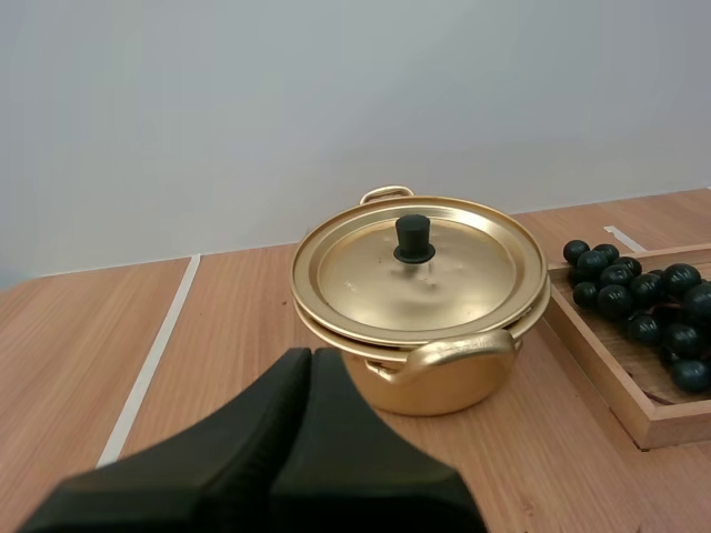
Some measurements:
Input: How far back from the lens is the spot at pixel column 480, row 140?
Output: 0.459 meters
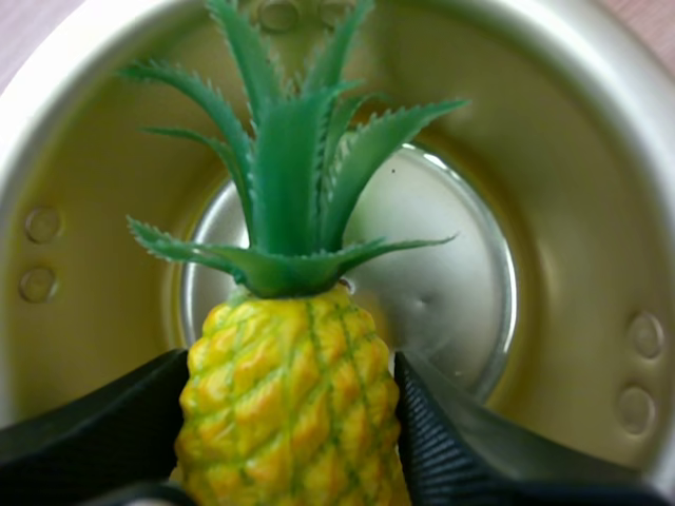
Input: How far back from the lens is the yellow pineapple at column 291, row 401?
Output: 0.083 meters
